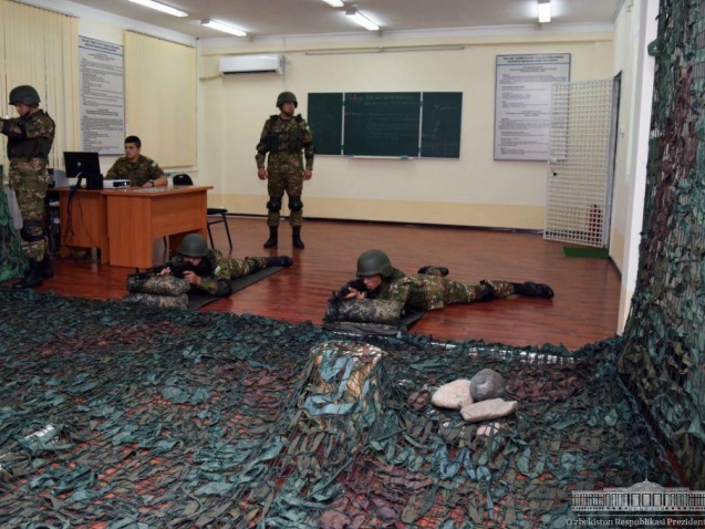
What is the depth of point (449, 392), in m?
2.98
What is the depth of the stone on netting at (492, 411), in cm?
278.0
